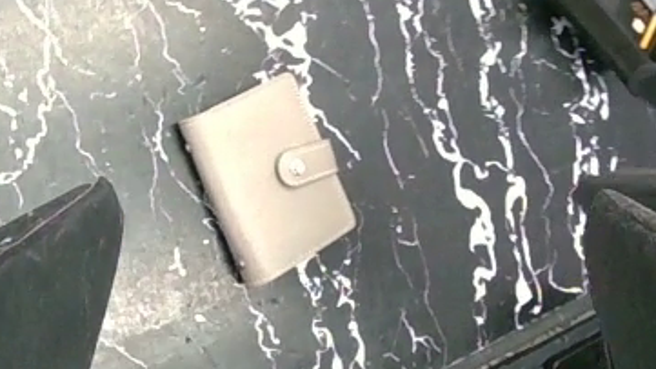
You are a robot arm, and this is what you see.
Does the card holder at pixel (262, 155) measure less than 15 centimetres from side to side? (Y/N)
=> Y
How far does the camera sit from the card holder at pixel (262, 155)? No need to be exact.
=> The card holder at pixel (262, 155) sits about 46 centimetres away.
